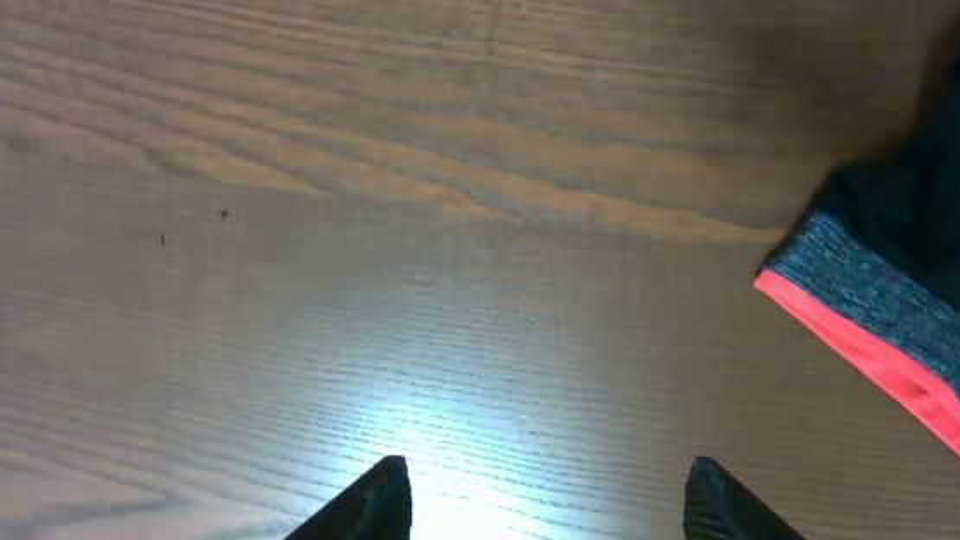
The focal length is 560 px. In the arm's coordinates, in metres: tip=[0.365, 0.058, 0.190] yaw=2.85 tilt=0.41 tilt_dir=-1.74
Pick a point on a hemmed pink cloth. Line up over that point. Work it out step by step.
Hemmed pink cloth: pixel (893, 369)
Where the gripper would land: (569, 352)
Offset right in the image ≈ 0.160 m
Offset up in the image ≈ -0.005 m
Image right, in the arm's axes = (cos(yaw), sin(yaw)) = (cos(2.85), sin(2.85)) = (-0.958, 0.287)
Image up, in the arm's axes = (-sin(yaw), cos(yaw)) = (-0.287, -0.958)
Move = offset right × image right + offset up × image up = 0.160 × (-0.958, 0.287) + (-0.005) × (-0.287, -0.958) = (-0.152, 0.051) m
New position = tip + move = (0.365, 0.058) + (-0.152, 0.051) = (0.213, 0.109) m
Distance to move = √((-0.152)² + 0.051²) = 0.160 m
Lined up to begin with (within 0.02 m)? 0.160 ≥ 0.02, so no
